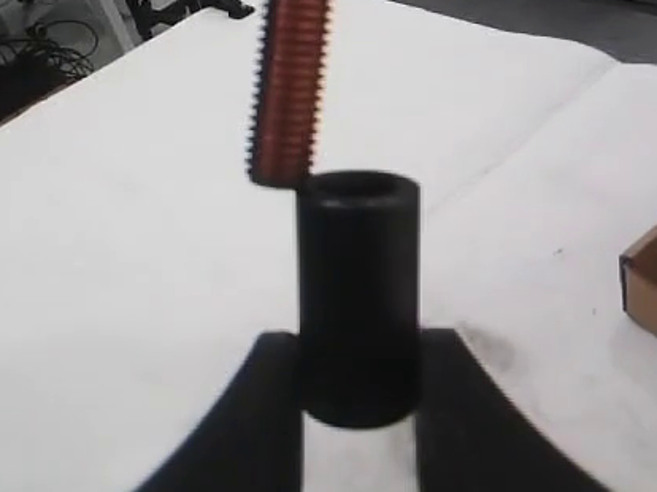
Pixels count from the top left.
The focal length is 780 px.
Question: How far is pixel <341, 53> from me, looking through this camera in centimetres? Round it.
Answer: 65 centimeters.

Question: From pixel <475, 272>, how far is pixel <518, 81> in centimetres? Round it.
Answer: 19 centimeters.

Question: what depth is pixel <475, 272> at
In centimetres, please. Round it.
Answer: 43 centimeters.

